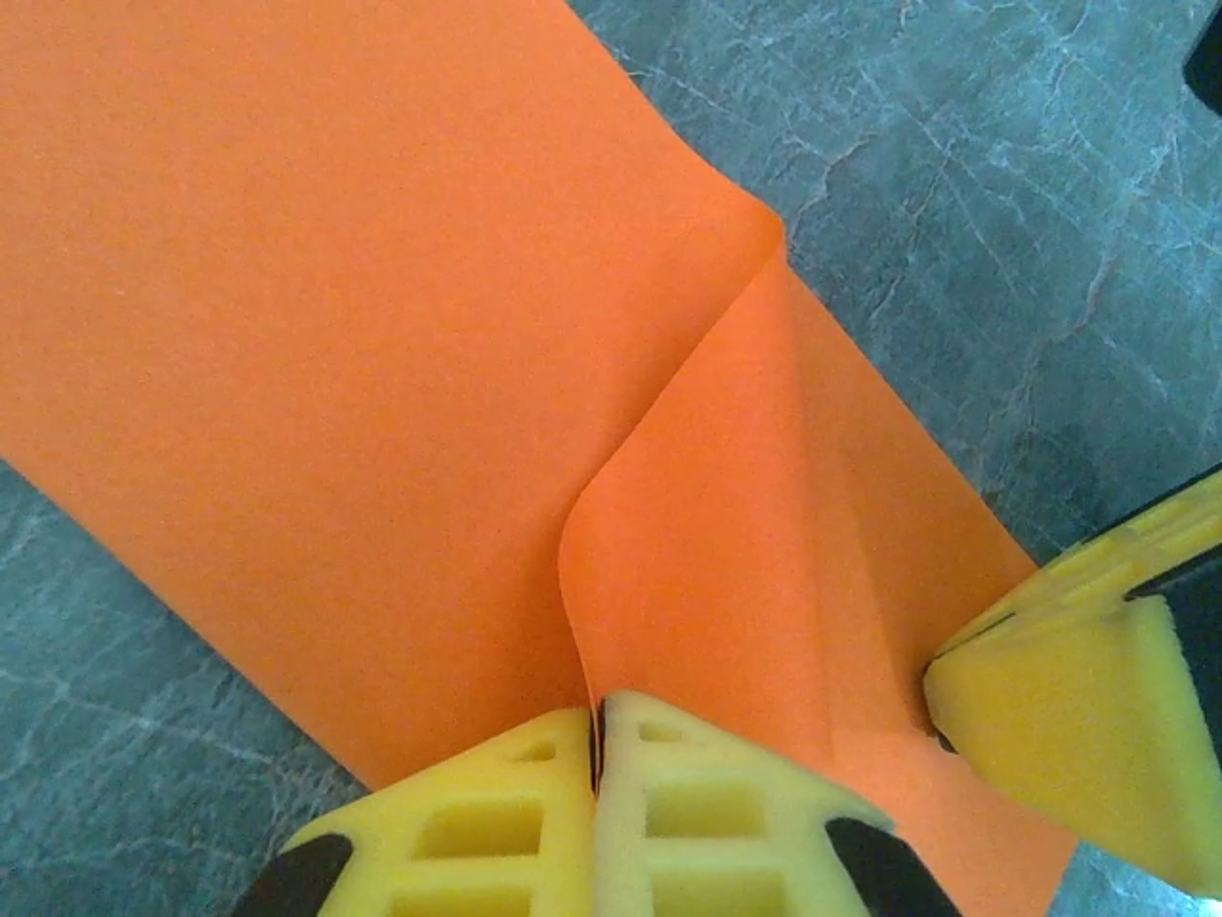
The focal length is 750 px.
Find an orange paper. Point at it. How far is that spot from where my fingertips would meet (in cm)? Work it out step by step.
Where the fingertips would meet: at (611, 738), depth: about 9.4 cm
Orange paper: at (455, 400), depth: about 9.5 cm
Forward = object depth - fingertip depth = 9.5 - 9.4 = 0.1 cm
Right of the fingertips: about -2.0 cm
Down from the fingertips: about -4.2 cm
Distance = sqrt(forward^2 + right^2 + down^2) = sqrt(0.1^2 + (-2.0)^2 + (-4.2)^2) = 4.7 cm
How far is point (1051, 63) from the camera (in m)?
0.15
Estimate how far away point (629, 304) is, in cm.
10.7
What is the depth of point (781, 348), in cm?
11.4
